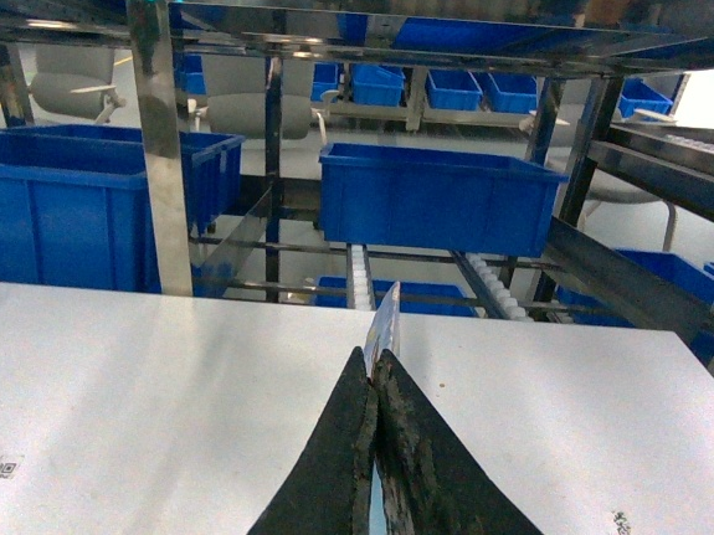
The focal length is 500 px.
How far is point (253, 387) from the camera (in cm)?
45.6
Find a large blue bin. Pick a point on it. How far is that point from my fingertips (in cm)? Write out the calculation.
Where the fingertips would meet: pixel (371, 360), depth ≈ 10.1 cm
Large blue bin: pixel (386, 194), depth ≈ 95.7 cm
Forward = object depth - fingertip depth = 95.7 - 10.1 = 85.6 cm
Right of the fingertips ≈ 10.6 cm
Down from the fingertips ≈ -12.7 cm
Straight-line distance = √(forward² + right² + down²) = √(85.6² + 10.6² + (-12.7)²) = 87.2 cm
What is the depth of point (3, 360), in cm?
47.1
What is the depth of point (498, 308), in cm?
75.4
